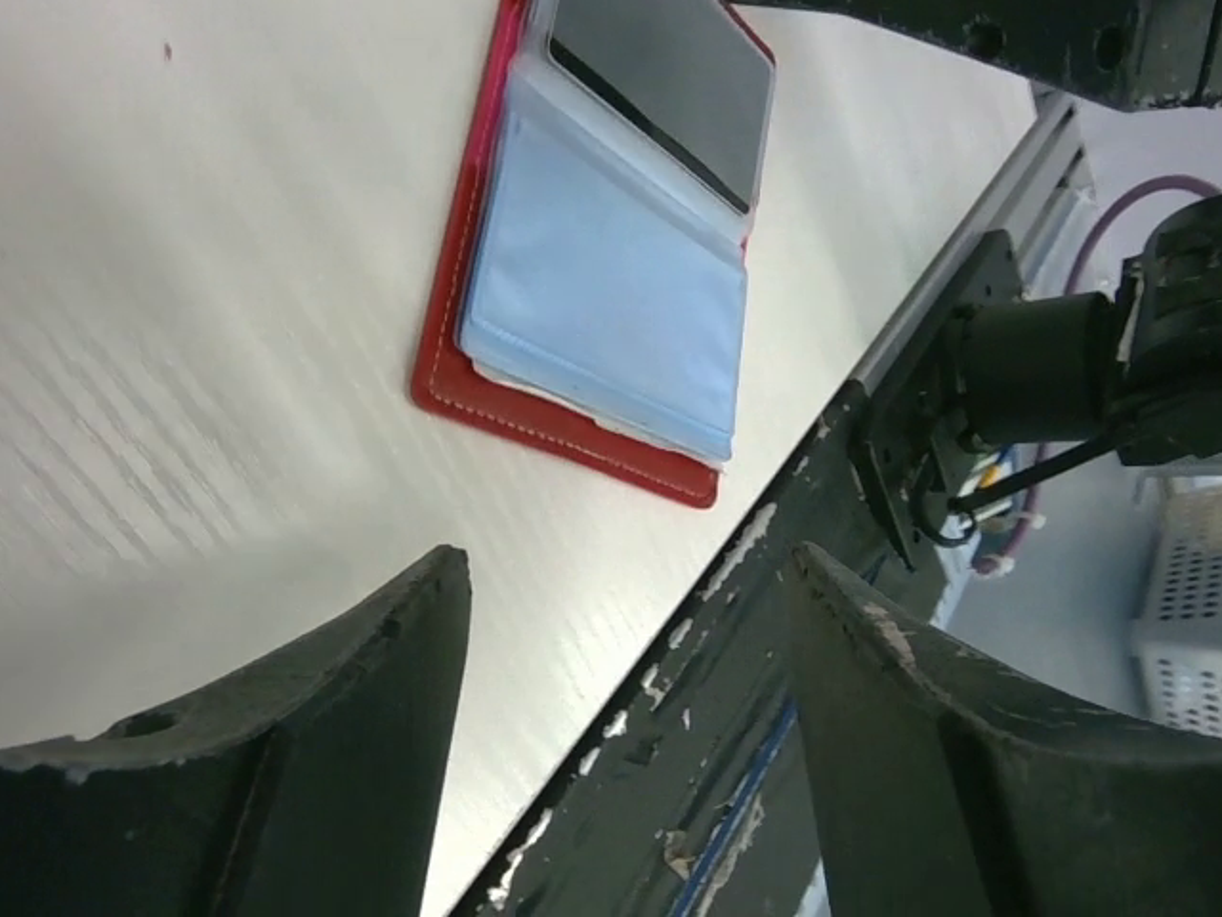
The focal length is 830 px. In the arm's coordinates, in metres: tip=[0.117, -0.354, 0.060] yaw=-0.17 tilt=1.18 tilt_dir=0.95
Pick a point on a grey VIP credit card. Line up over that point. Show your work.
Grey VIP credit card: at (665, 56)
Spot straight below the gripper: (458, 562)
Error right in the image ≈ 0.057 m
Error up in the image ≈ 0.140 m
Image right, in the arm's axes = (cos(yaw), sin(yaw)) = (cos(-0.17), sin(-0.17)) = (0.986, -0.169)
Image up, in the arm's axes = (-sin(yaw), cos(yaw)) = (0.169, 0.986)
Move = error right × image right + error up × image up = 0.057 × (0.986, -0.169) + 0.140 × (0.169, 0.986) = (0.080, 0.128) m
New position = tip + move = (0.117, -0.354) + (0.080, 0.128) = (0.197, -0.226) m
Distance to move = √(0.080² + 0.128²) = 0.151 m
Already lined up (within 0.02 m)? 0.151 ≥ 0.02, so no
